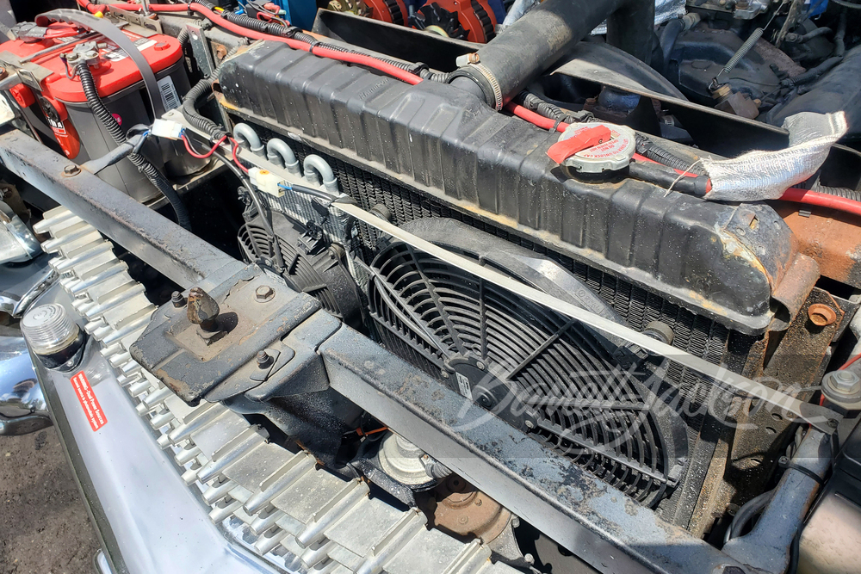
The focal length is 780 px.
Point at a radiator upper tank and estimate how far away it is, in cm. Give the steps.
Pixel: (524, 184)
Opposite edges: (223, 64), (804, 292)
Size in pixels = sqrt((804 - 223)^2 + (292 - 64)^2) = 624 px
True size ≈ 60.6 cm
Depth = focal length * true size / size in pixels = 780 * 60.6 / 624 = 75.8 cm
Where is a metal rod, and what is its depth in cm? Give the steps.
Pixel: (604, 325)
Opposite edges: (336, 205), (835, 425)
Size in pixels = sqrt((835 - 336)^2 + (425 - 205)^2) = 545 px
True size ≈ 47.8 cm
Depth = focal length * true size / size in pixels = 780 * 47.8 / 545 = 68.4 cm
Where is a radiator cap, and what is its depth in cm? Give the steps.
Pixel: (602, 151)
Opposite edges: (559, 140), (635, 146)
Size in pixels = sqrt((635 - 559)^2 + (146 - 140)^2) = 76 px
True size ≈ 6.8 cm
Depth = focal length * true size / size in pixels = 780 * 6.8 / 76 = 69.8 cm
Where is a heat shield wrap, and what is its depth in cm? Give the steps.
Pixel: (779, 162)
Opposite edges: (705, 198), (846, 124)
Size in pixels = sqrt((846 - 705)^2 + (198 - 124)^2) = 159 px
True size ≈ 13.4 cm
Depth = focal length * true size / size in pixels = 780 * 13.4 / 159 = 65.7 cm
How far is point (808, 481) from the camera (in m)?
0.669
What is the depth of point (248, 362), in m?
0.742
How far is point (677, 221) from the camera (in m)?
0.664
